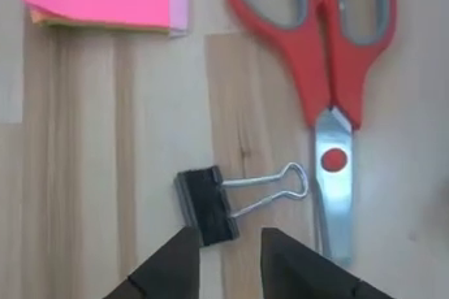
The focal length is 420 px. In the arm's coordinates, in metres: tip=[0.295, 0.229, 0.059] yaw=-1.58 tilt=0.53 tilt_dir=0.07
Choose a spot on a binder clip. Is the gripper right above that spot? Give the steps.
Binder clip: pixel (220, 198)
Going straight down, the gripper lands at: (223, 243)
Error right in the picture ≈ -0.001 m
Error up in the picture ≈ 0.019 m
Picture right, in the arm's axes = (cos(yaw), sin(yaw)) = (cos(-1.58), sin(-1.58)) = (-0.009, -1.000)
Picture up, in the arm's axes = (-sin(yaw), cos(yaw)) = (1.000, -0.009)
Move = error right * picture right + error up * picture up = -0.001 * (-0.009, -1.000) + 0.019 * (1.000, -0.009) = (0.019, 0.001) m
Target = tip + move = (0.295, 0.229) + (0.019, 0.001) = (0.314, 0.230) m
Distance to move = sqrt(0.019^2 + 0.001^2) = 0.019 m
Lined up (within 0.02 m)? 0.019 < 0.02, so yes
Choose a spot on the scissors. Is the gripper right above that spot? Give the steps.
Scissors: pixel (327, 57)
Going straight down, the gripper lands at: (223, 243)
Error right in the picture ≈ 0.049 m
Error up in the picture ≈ 0.084 m
Picture right, in the arm's axes = (cos(yaw), sin(yaw)) = (cos(-1.58), sin(-1.58)) = (-0.009, -1.000)
Picture up, in the arm's axes = (-sin(yaw), cos(yaw)) = (1.000, -0.009)
Move = error right * picture right + error up * picture up = 0.049 * (-0.009, -1.000) + 0.084 * (1.000, -0.009) = (0.084, -0.050) m
Target = tip + move = (0.295, 0.229) + (0.084, -0.050) = (0.379, 0.179) m
Distance to move = sqrt(0.084^2 + (-0.050)^2) = 0.098 m
Lined up (within 0.02 m)? 0.098 >= 0.02, so no
